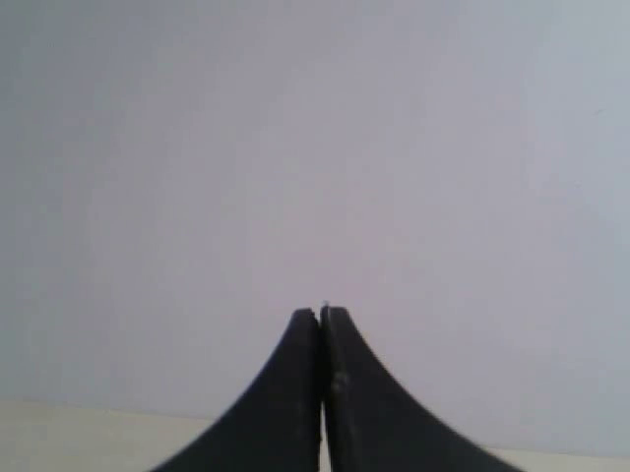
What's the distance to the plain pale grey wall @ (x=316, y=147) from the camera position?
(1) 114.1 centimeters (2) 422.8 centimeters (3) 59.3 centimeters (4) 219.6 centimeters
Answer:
3
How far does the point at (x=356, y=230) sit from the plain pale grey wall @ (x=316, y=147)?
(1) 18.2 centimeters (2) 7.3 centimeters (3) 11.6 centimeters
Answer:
3
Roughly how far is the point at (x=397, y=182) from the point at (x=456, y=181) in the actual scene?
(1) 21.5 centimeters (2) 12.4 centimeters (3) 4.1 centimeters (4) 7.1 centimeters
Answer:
4
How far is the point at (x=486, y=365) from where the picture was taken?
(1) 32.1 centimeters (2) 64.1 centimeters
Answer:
2
